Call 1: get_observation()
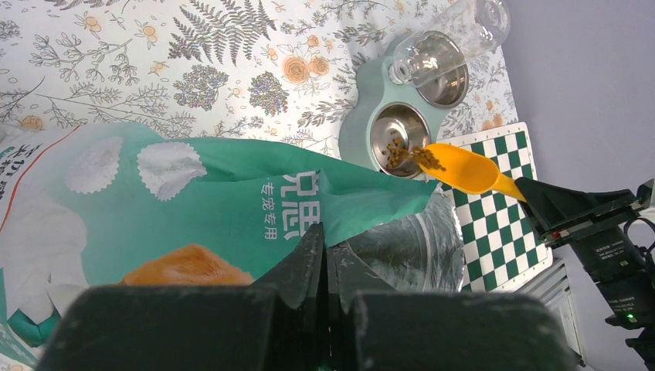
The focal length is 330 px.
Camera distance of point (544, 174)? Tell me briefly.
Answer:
Looks like 767 millimeters.
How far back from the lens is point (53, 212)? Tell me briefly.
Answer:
204 millimeters.
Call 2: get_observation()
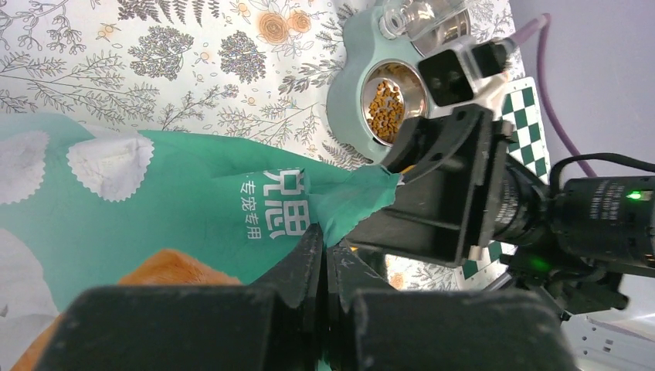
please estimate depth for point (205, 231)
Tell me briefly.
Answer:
The depth is 164 millimeters.
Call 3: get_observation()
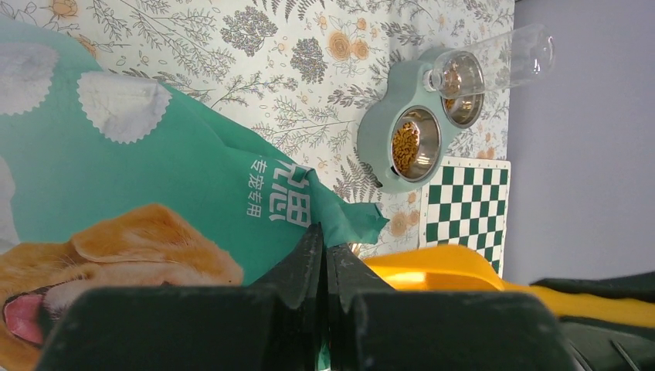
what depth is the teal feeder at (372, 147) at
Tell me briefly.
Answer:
508 millimeters or so.
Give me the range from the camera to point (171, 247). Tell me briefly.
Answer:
Approximately 157 millimeters.
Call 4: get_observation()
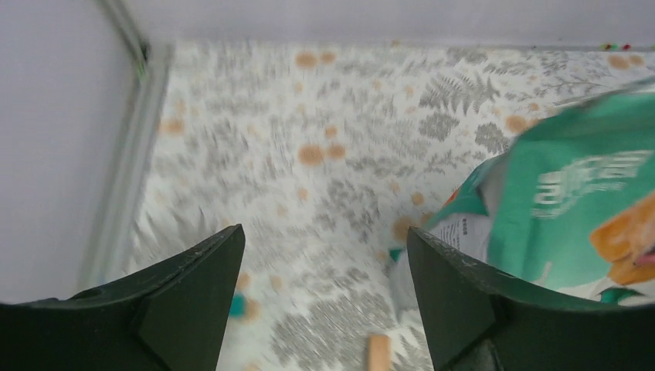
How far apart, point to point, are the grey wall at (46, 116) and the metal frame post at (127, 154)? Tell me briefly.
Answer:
roughly 114 millimeters
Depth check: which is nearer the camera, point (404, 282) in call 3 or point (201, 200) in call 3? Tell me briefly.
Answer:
Point (201, 200) in call 3 is closer.
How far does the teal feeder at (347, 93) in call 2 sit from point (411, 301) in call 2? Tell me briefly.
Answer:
It's about 428 millimeters.
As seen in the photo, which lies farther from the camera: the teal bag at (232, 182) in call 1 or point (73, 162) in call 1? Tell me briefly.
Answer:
Point (73, 162) in call 1 is deeper.
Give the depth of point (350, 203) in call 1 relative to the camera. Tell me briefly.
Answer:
That's 150 millimeters.
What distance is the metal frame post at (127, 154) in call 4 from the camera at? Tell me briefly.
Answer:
Depth: 516 millimeters.
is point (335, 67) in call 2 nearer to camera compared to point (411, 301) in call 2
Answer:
no
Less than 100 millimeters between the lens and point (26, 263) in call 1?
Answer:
no
